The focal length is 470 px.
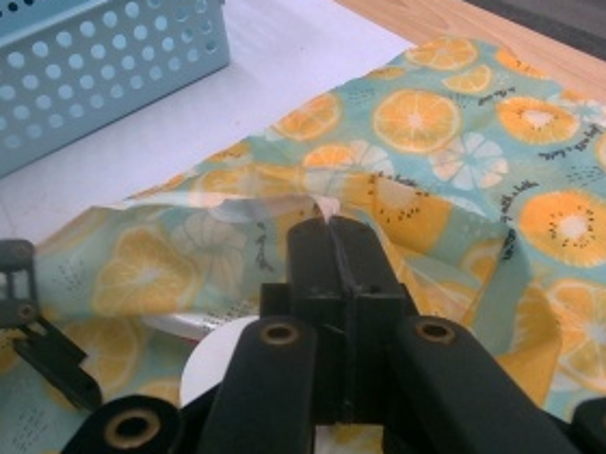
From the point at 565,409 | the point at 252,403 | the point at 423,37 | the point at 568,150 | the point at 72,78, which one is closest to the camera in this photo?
the point at 252,403

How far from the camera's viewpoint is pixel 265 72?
1.140 feet

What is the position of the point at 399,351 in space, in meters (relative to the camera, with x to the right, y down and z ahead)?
(0.014, 0.018, 0.070)

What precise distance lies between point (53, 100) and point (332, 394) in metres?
0.29

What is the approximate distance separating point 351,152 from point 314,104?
0.05m

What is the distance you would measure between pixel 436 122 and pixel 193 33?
0.564 ft

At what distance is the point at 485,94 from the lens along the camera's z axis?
0.977ft

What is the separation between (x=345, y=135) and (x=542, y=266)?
0.13 meters

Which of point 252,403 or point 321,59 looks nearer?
point 252,403

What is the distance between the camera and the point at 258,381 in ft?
0.20

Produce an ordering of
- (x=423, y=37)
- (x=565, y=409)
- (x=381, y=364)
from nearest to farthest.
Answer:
(x=381, y=364)
(x=565, y=409)
(x=423, y=37)

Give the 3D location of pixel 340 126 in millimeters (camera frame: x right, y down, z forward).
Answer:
(23, -62, 294)

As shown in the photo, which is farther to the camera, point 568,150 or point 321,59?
point 321,59

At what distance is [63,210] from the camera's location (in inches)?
11.11

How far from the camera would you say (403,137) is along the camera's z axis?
28.5 cm

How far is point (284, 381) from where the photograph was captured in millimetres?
61

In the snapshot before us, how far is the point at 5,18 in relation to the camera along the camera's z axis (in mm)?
410

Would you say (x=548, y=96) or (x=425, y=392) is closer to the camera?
(x=425, y=392)

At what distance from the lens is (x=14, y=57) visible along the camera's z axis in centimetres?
25.9

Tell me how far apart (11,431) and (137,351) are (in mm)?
62

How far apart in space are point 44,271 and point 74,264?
13mm

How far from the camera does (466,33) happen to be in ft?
1.25

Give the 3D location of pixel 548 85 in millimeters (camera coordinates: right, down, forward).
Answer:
(154, -89, 301)
